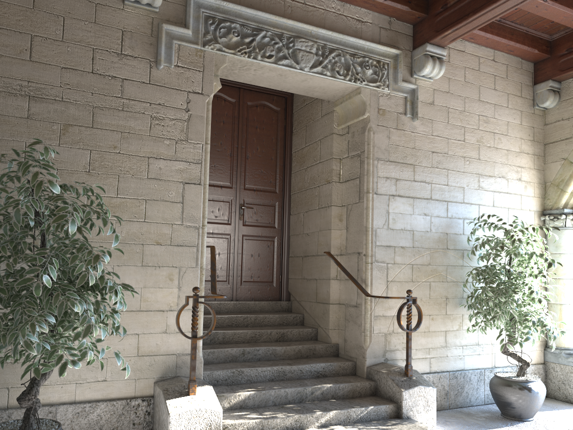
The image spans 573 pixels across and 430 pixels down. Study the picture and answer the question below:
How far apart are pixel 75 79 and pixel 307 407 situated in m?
2.48

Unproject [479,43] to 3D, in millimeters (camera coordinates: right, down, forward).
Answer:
(1713, -1724, 4392)

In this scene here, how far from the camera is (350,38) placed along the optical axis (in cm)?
378

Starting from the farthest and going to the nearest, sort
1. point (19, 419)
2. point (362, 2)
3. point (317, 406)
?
point (362, 2) > point (317, 406) > point (19, 419)

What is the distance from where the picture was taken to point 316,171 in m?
4.40

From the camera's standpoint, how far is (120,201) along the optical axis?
9.87 ft

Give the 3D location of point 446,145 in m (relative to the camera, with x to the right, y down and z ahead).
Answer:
(1.36, -0.79, 4.22)

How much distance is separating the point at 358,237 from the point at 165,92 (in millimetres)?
1795

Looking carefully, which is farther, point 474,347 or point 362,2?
point 474,347

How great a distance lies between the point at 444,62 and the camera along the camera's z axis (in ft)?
13.1

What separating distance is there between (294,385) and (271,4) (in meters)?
2.69

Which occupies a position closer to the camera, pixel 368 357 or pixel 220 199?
pixel 368 357

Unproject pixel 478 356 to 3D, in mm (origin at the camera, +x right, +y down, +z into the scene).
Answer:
(1650, 1015, 4256)

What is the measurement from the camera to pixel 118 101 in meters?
3.04

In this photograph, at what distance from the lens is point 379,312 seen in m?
3.82

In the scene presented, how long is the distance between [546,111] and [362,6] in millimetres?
2204

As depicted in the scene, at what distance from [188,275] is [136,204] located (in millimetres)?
545

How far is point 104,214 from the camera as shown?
7.80ft

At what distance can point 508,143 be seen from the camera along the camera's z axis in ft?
15.0

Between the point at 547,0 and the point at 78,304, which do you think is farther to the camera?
the point at 547,0

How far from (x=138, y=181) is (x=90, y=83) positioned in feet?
2.10

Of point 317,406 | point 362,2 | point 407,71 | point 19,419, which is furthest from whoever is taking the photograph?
point 407,71

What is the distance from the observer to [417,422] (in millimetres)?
3286
